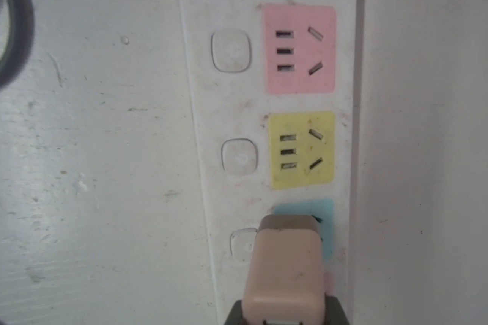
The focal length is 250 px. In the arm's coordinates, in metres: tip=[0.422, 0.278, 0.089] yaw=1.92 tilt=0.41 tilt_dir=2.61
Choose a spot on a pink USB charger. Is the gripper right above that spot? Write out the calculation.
Pink USB charger: pixel (283, 266)
Where the gripper would land: (279, 314)
Gap right in the image ~ -0.001 m
Gap up in the image ~ 0.022 m
Image right, in the arm's axes = (cos(yaw), sin(yaw)) = (cos(1.92), sin(1.92)) = (-0.342, 0.940)
Image up, in the arm's axes = (-sin(yaw), cos(yaw)) = (-0.940, -0.342)
Move = gap right * image right + gap up * image up = -0.001 * (-0.342, 0.940) + 0.022 * (-0.940, -0.342) = (-0.020, -0.008) m
Target = tip + move = (0.422, 0.278) + (-0.020, -0.008) = (0.402, 0.270) m
Distance to move = sqrt((-0.020)**2 + (-0.008)**2) = 0.022 m
Lined up (within 0.02 m)? 0.022 >= 0.02, so no
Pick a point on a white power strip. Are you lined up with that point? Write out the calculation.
White power strip: pixel (230, 128)
Where the gripper would land: (279, 314)
Gap right in the image ~ -0.009 m
Gap up in the image ~ 0.061 m
Image right, in the arm's axes = (cos(yaw), sin(yaw)) = (cos(1.92), sin(1.92)) = (-0.342, 0.940)
Image up, in the arm's axes = (-sin(yaw), cos(yaw)) = (-0.940, -0.342)
Move = gap right * image right + gap up * image up = -0.009 * (-0.342, 0.940) + 0.061 * (-0.940, -0.342) = (-0.054, -0.029) m
Target = tip + move = (0.422, 0.278) + (-0.054, -0.029) = (0.368, 0.249) m
Distance to move = sqrt((-0.054)**2 + (-0.029)**2) = 0.061 m
Lined up (within 0.02 m)? 0.061 >= 0.02, so no
